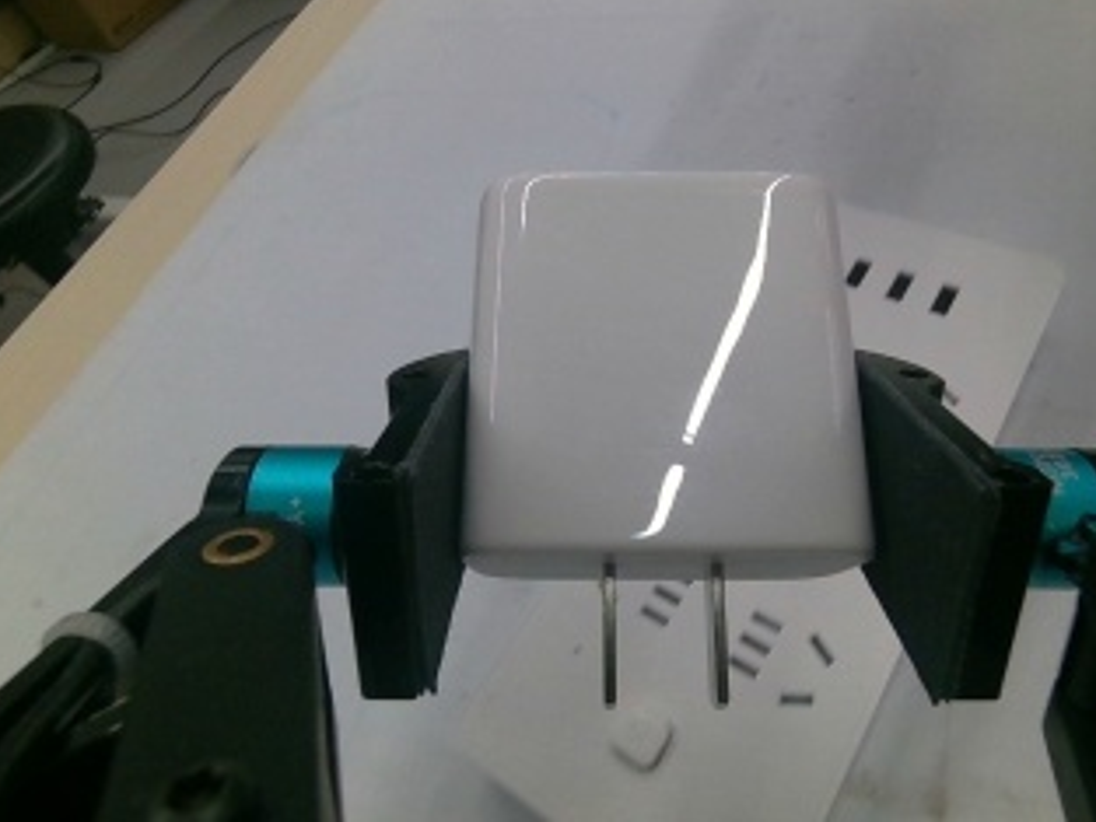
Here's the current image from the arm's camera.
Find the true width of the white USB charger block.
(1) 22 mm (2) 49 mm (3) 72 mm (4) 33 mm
2
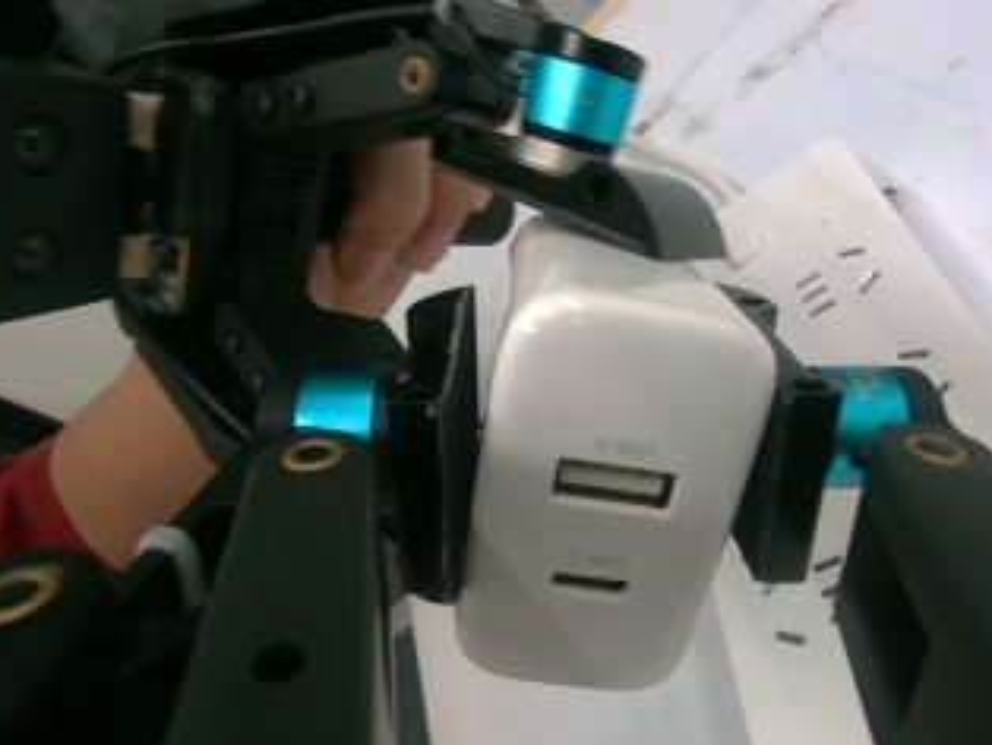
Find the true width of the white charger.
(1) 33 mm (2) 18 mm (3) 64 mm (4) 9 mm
1
